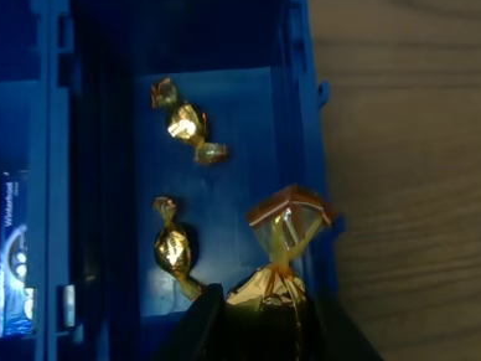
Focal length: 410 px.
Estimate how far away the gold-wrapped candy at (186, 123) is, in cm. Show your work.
Physical span: about 5.8 cm
Edge pixels: (151, 88), (223, 160)
Span in pixels = sqrt((223 - 151)^2 + (160 - 88)^2) = 102 px
Depth = focal length * physical span / span in pixels = 410 * 5.8 / 102 = 23.3 cm
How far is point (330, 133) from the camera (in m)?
0.242
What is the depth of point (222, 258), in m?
0.217
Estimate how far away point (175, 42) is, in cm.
20.0
